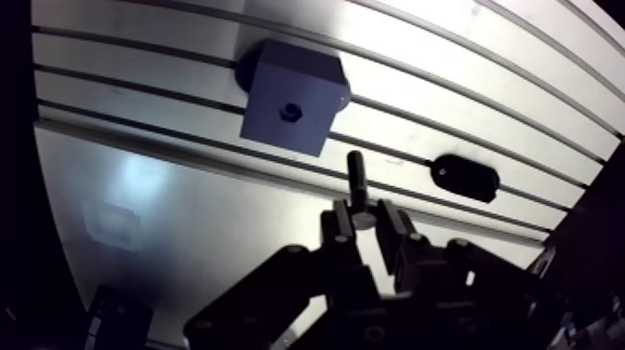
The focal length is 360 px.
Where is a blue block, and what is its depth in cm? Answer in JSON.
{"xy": [300, 87], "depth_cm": 28.3}
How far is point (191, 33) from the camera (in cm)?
32.1
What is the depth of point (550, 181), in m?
0.419
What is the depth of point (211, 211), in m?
0.451
